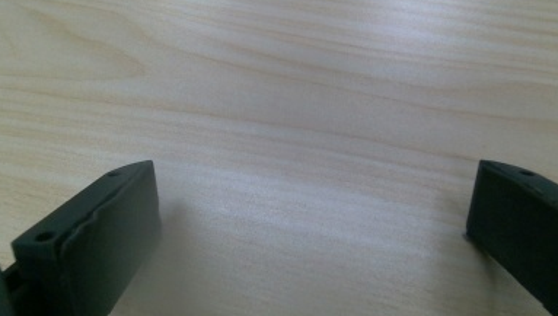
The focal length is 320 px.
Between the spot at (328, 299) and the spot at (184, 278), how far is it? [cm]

5

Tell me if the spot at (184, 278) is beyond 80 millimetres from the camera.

Yes

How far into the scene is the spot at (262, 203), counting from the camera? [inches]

4

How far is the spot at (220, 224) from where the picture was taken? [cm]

11

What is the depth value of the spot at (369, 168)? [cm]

11

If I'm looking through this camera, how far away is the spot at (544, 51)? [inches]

5

